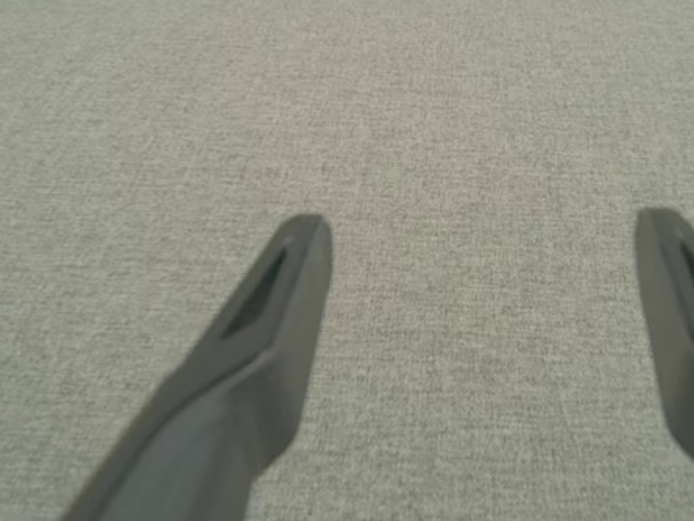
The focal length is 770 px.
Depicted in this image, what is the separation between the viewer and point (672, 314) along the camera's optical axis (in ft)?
0.29

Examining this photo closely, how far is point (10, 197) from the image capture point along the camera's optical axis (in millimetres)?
270

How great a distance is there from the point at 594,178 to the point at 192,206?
5.31 inches

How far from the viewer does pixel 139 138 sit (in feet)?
0.94

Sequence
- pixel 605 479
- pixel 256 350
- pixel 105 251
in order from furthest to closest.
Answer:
pixel 105 251
pixel 605 479
pixel 256 350

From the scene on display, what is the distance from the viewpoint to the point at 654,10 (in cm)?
35.0

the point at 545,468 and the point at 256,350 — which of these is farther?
the point at 545,468

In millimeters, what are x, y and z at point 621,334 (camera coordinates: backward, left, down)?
(-210, -76, 21)

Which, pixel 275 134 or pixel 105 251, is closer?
pixel 105 251

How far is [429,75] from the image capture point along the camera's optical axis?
308 mm

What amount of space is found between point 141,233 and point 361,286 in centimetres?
7.3

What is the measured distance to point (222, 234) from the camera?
0.25 meters

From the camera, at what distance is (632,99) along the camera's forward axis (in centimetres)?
28.9

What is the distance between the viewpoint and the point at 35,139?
0.960 feet

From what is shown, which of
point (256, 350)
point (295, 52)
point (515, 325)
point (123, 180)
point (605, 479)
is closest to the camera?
point (256, 350)

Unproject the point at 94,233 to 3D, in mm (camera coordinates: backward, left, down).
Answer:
(-254, 78, -9)

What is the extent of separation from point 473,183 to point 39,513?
0.15 m

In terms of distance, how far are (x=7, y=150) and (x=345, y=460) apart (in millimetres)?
177

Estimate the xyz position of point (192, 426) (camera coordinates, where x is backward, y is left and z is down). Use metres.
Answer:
(-0.079, 0.015, 0.016)

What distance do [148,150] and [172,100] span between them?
0.109 feet

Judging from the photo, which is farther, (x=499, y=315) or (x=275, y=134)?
(x=275, y=134)

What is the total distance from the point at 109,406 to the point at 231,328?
133mm

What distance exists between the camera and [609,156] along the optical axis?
26.4 centimetres
